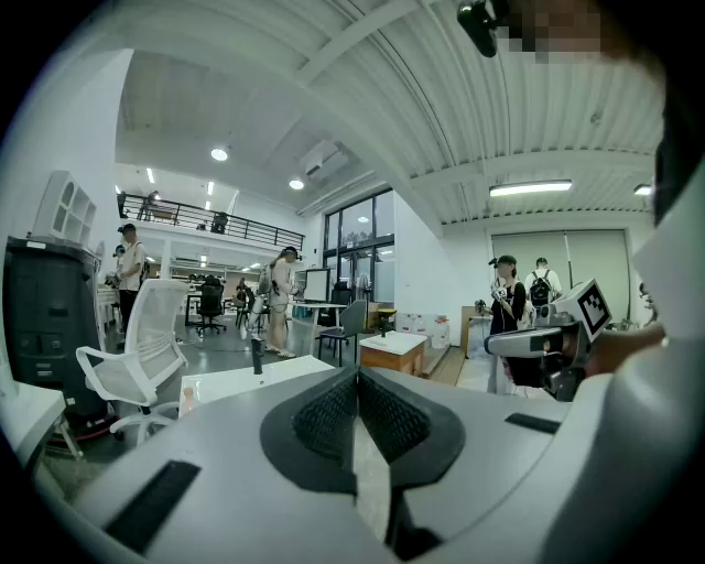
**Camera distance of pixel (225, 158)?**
353.9 centimetres

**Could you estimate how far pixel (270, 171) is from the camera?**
518.4 centimetres

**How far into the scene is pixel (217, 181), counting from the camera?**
427.0 centimetres

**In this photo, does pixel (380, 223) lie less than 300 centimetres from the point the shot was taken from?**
no

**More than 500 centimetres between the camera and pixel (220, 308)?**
no

